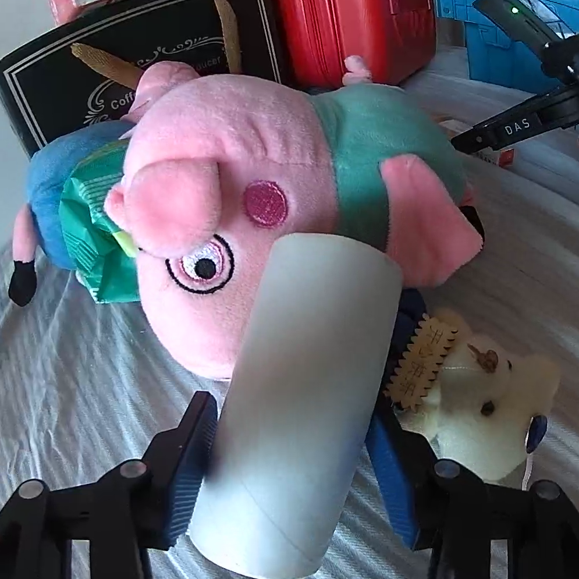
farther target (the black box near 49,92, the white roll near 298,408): black box
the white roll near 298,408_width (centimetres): 4.1
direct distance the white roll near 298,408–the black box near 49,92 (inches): 11.4
